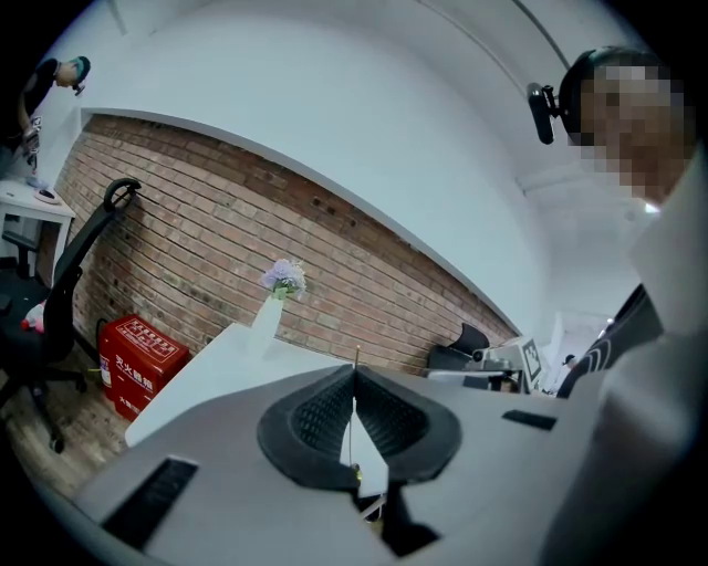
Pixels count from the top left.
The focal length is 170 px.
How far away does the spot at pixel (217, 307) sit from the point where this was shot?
About 59.6 centimeters from the camera.
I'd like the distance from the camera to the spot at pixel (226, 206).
Around 57.9 centimeters.
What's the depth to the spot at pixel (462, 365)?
About 97.9 centimeters from the camera.
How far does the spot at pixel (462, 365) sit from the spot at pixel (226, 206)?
Roughly 164.8 centimeters.
